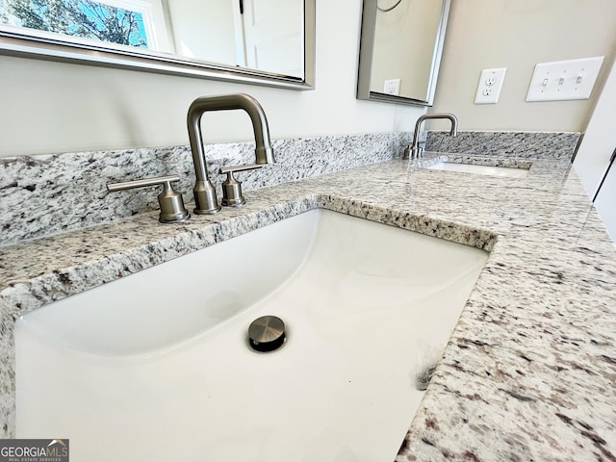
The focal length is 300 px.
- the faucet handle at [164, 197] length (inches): 4
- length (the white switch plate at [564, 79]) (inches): 8
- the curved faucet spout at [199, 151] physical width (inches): 6
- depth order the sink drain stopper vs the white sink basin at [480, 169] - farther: white sink basin
